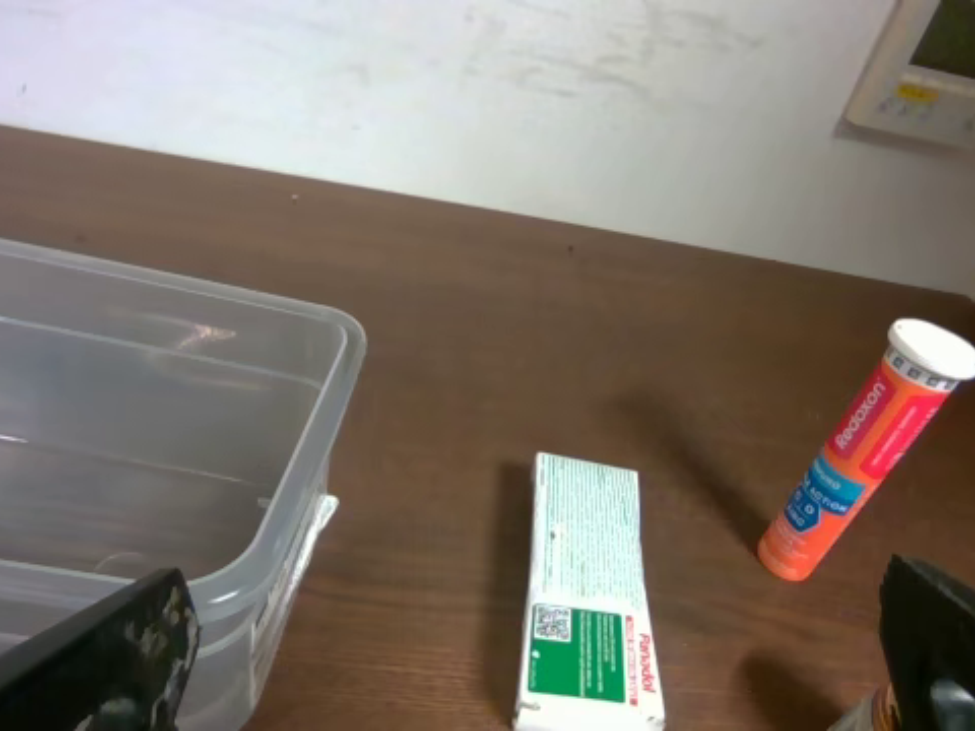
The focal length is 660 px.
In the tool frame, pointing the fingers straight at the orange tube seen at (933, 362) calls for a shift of 156 millimetres right and 29 millimetres down.
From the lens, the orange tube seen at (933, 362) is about 242 millimetres away.
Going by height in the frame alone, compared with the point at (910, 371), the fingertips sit lower.
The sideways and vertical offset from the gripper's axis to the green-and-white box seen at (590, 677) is 27 millimetres right and 123 millimetres down.
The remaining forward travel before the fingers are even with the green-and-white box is 91 millimetres.
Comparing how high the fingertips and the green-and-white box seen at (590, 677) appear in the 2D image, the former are higher.
